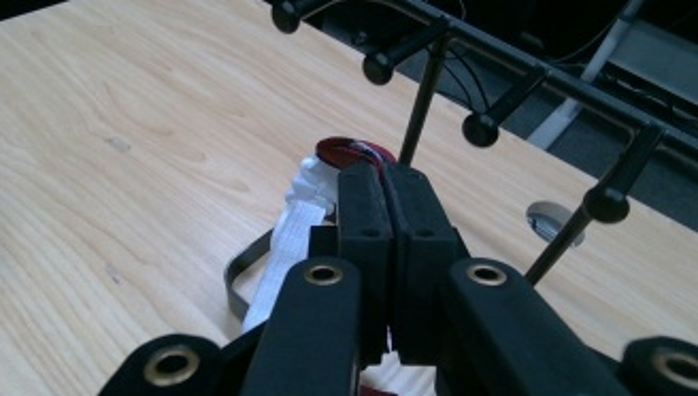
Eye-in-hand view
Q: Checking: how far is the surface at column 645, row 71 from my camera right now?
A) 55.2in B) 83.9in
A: A)
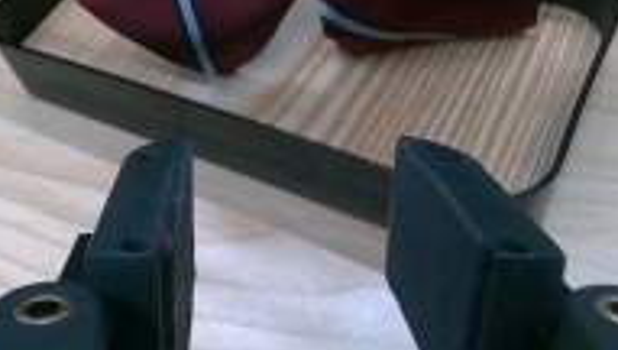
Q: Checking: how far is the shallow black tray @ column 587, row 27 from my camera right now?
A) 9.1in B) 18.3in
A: A)
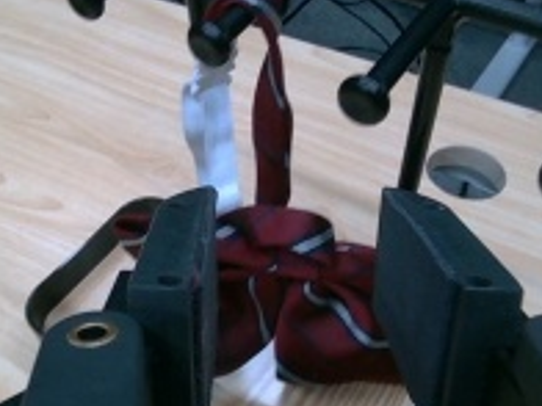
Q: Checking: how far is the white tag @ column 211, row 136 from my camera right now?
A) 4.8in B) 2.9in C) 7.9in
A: C)
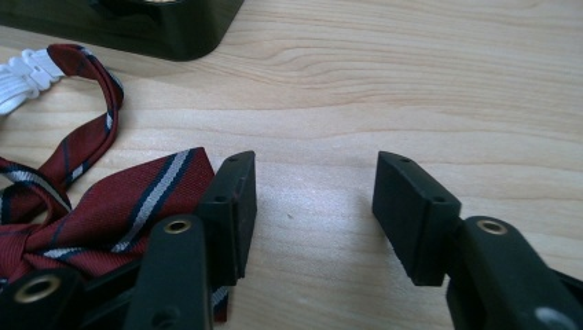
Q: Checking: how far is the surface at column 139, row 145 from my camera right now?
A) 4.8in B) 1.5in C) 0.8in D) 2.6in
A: A)
